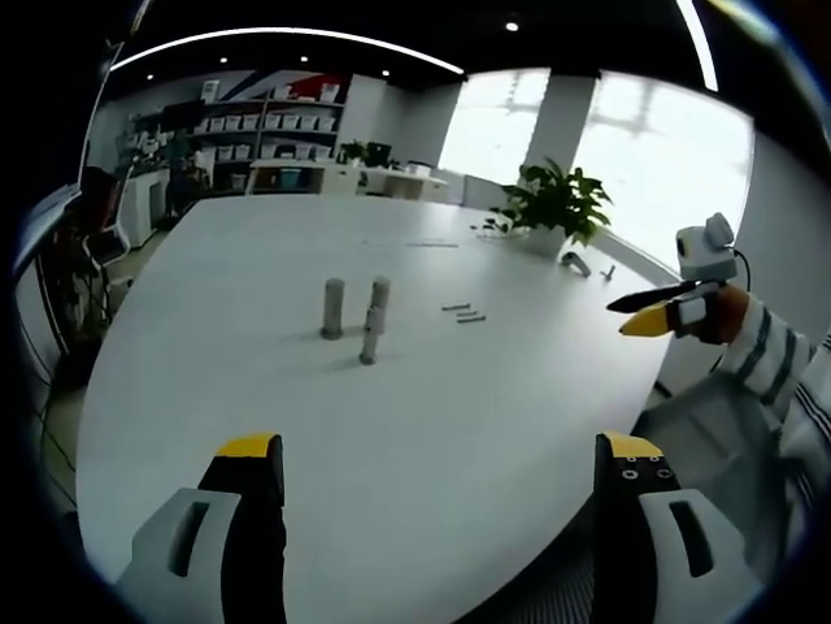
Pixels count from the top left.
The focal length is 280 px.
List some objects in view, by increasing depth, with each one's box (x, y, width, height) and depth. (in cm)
- white office desk: [77, 195, 590, 429], 26.4 cm
- green potted plant: [483, 157, 129, 100], 86.0 cm
- white office desk: [247, 159, 201, 43], 257.3 cm
- green potted plant: [340, 140, 27, 26], 287.4 cm
- white storage bin: [264, 112, 18, 18], 335.0 cm
- white storage bin: [234, 144, 17, 16], 341.8 cm
- white storage bin: [282, 114, 18, 16], 354.3 cm
- white storage bin: [261, 143, 17, 16], 368.7 cm
- white storage bin: [318, 117, 17, 16], 392.8 cm
- white storage bin: [296, 144, 17, 16], 400.7 cm
- white storage bin: [316, 146, 16, 15], 423.0 cm

